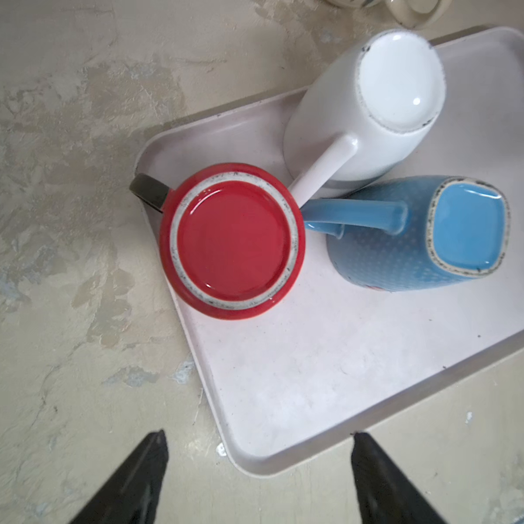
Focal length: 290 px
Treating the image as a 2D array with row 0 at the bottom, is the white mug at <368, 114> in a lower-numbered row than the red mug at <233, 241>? no
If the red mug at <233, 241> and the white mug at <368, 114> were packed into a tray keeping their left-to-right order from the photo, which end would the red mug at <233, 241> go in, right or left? left
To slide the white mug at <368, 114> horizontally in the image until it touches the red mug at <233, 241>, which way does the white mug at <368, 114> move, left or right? left
